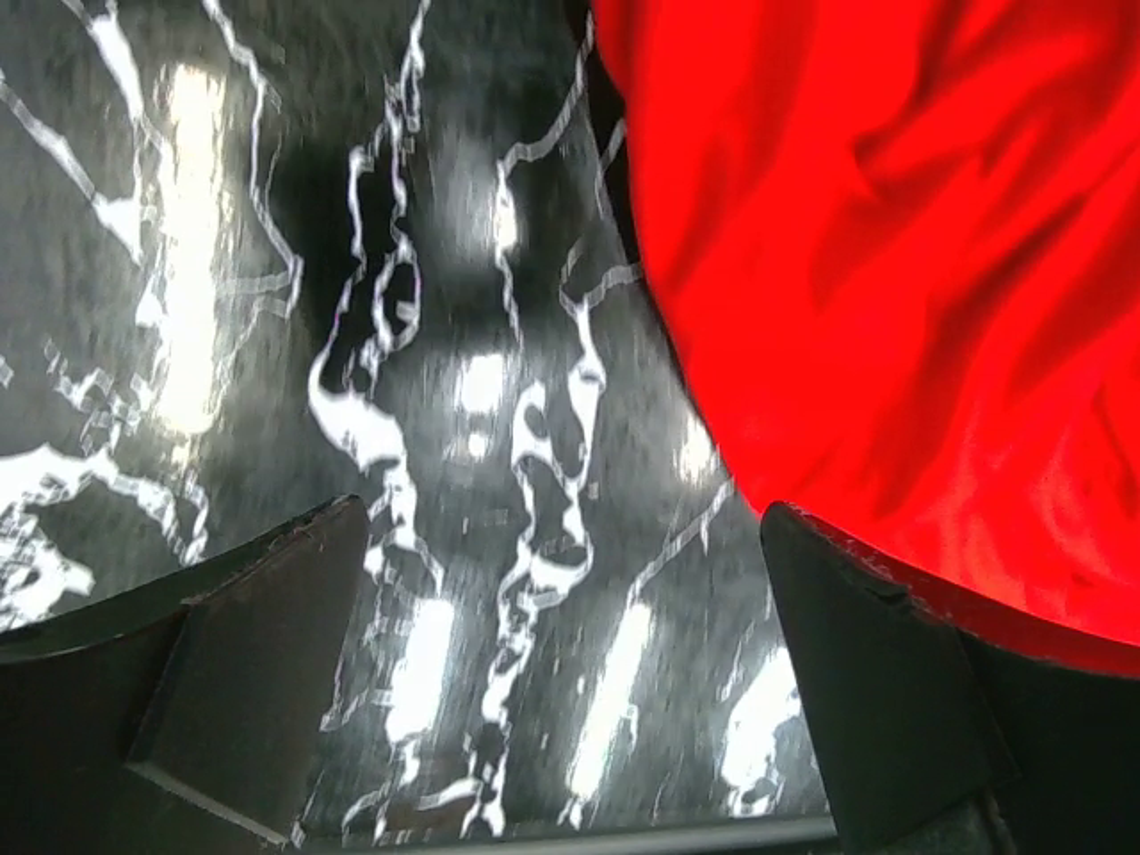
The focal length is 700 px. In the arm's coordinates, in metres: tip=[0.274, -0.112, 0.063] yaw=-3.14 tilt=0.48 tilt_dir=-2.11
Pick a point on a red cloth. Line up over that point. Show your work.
Red cloth: at (891, 268)
Where the gripper would land: (516, 421)
Offset right in the image ≈ 0.095 m
Offset up in the image ≈ 0.045 m
Image right, in the arm's axes = (cos(yaw), sin(yaw)) = (cos(-3.14), sin(-3.14)) = (-1.000, -0.002)
Image up, in the arm's axes = (-sin(yaw), cos(yaw)) = (0.002, -1.000)
Move = offset right × image right + offset up × image up = 0.095 × (-1.000, -0.002) + 0.045 × (0.002, -1.000) = (-0.095, -0.045) m
Goal = tip + move = (0.274, -0.112) + (-0.095, -0.045) = (0.179, -0.157) m
Length of the move = √((-0.095)² + (-0.045)²) = 0.105 m
Lined up already (within 0.02 m)? 0.105 ≥ 0.02, so no
